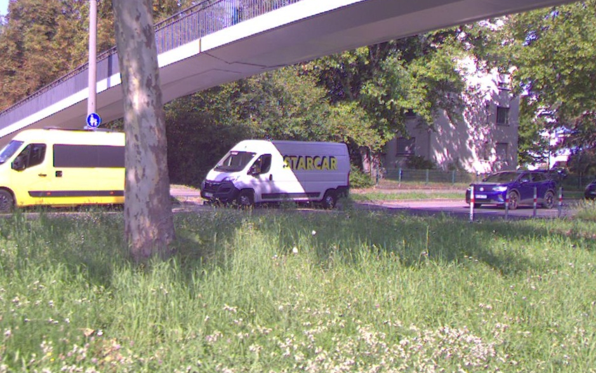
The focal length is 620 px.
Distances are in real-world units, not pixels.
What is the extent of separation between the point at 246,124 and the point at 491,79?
99.0ft

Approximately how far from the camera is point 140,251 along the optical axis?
5.44 m

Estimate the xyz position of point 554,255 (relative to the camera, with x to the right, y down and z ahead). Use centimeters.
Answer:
(286, 75, 777)

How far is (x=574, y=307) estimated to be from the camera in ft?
18.7

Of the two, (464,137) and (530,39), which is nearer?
(530,39)

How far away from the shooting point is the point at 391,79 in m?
36.7

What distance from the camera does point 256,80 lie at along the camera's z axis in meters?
31.2

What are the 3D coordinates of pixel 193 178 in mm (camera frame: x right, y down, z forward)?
(-5023, -360, 29704)

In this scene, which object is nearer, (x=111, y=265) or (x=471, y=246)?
(x=111, y=265)

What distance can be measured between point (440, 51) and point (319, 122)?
7.85m

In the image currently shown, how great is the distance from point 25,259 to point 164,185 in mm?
1442

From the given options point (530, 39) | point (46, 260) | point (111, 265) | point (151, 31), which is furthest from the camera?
point (530, 39)

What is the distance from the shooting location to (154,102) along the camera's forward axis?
17.9 feet

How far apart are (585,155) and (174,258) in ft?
202

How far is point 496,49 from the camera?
3882 cm

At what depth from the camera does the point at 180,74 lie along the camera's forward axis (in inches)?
977

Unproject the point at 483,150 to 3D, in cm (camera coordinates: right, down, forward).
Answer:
(1446, -276, 5306)

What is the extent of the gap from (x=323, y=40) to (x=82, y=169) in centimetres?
834

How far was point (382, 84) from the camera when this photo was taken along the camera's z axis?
121ft

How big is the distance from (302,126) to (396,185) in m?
7.99

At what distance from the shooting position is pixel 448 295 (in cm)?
554

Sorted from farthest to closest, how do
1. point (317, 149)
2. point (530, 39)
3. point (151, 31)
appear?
point (530, 39)
point (317, 149)
point (151, 31)

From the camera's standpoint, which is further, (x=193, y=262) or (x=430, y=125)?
(x=430, y=125)
